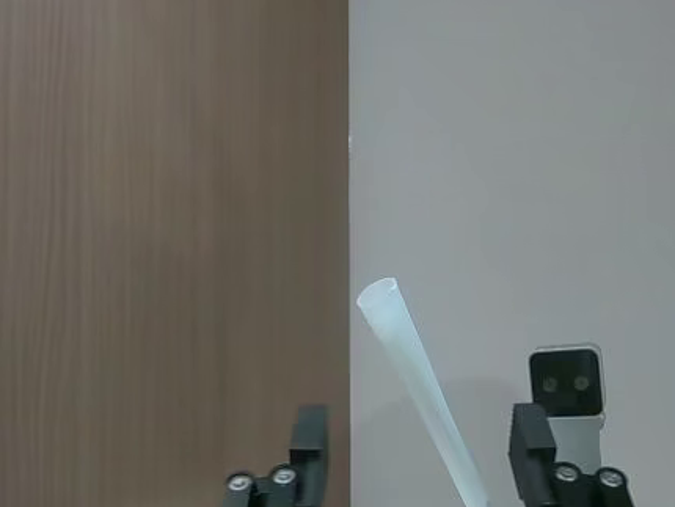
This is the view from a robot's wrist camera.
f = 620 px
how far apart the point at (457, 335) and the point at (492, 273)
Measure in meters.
Around 0.091 m, point to point.
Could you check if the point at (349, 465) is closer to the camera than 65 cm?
Nope.
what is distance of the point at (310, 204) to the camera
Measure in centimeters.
78.4 cm.
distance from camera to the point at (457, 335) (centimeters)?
The depth is 78.7 cm.
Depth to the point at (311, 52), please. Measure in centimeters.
That's 80.0 cm.
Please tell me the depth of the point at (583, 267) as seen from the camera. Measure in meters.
About 0.713 m from the camera.
